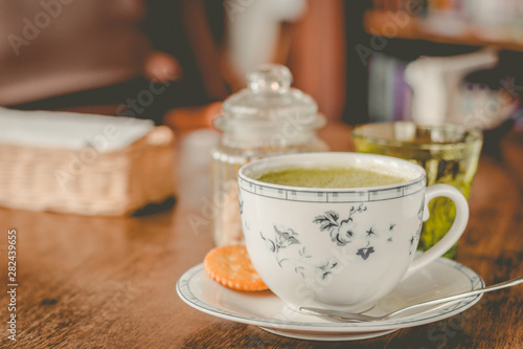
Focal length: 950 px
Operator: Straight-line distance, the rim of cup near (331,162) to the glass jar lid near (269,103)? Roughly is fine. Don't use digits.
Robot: eleven centimetres
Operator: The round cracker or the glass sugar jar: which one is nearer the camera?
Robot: the round cracker
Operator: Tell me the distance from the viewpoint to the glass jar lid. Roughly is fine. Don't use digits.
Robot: sixty centimetres
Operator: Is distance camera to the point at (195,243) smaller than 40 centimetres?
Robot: no
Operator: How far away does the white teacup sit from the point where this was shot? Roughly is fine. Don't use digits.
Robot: forty-three centimetres
